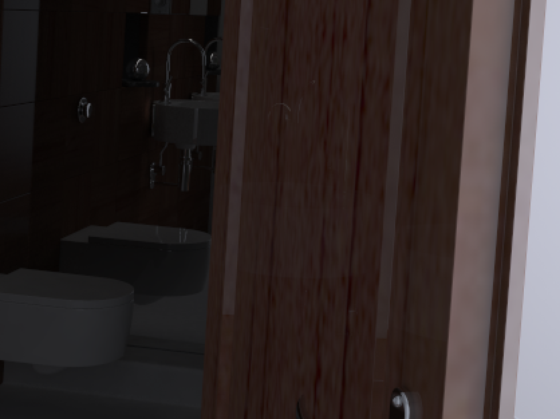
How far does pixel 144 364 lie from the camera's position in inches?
159

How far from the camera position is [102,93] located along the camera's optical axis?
409 centimetres

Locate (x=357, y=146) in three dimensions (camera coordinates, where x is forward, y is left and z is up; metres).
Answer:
(0.78, -0.05, 0.04)

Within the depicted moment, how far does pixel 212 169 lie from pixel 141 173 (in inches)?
10.0

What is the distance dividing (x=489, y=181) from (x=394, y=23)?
15 centimetres

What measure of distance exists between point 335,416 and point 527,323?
0.50 metres

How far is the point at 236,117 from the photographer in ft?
3.83

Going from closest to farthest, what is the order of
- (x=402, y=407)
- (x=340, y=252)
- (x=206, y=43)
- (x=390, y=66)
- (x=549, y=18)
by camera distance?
1. (x=402, y=407)
2. (x=390, y=66)
3. (x=340, y=252)
4. (x=549, y=18)
5. (x=206, y=43)

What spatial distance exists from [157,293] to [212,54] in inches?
33.5

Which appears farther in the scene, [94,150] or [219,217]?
[94,150]

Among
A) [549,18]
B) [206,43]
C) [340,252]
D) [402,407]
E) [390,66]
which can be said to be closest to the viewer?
[402,407]

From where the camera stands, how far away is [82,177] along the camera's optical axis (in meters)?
4.15

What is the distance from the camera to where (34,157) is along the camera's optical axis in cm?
418

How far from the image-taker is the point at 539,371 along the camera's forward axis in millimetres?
1278

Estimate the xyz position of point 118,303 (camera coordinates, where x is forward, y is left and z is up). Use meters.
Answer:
(3.62, 0.48, -0.28)

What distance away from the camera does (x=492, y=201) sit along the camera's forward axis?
0.60 metres

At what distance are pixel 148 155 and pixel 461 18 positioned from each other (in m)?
3.54

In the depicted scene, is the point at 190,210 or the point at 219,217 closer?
the point at 219,217

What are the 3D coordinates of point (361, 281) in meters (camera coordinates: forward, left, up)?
(0.77, -0.05, -0.05)

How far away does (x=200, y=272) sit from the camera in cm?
412

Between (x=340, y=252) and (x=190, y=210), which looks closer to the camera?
(x=340, y=252)

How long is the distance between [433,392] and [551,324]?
67 cm

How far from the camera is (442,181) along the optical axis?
0.62 m
